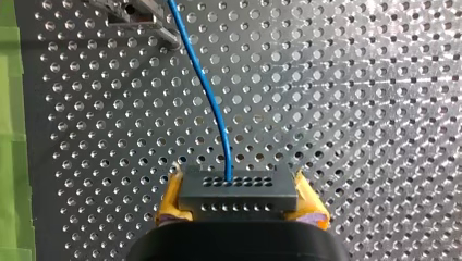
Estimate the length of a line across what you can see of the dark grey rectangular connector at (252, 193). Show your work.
Actual span: about 4.2 cm
Opposite edges: (180, 193), (296, 194)
Span in pixels = sqrt((296 - 180)^2 + (194 - 193)^2) = 116 px
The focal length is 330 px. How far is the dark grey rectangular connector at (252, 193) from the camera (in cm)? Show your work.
Depth = focal length * actual span / span in pixels = 330 * 4.2 / 116 = 11.9 cm
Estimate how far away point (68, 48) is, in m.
0.33
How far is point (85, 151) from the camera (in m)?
0.34
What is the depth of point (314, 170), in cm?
33.6
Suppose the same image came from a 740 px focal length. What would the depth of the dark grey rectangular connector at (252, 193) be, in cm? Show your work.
Depth = focal length * actual span / span in pixels = 740 * 4.2 / 116 = 26.8 cm
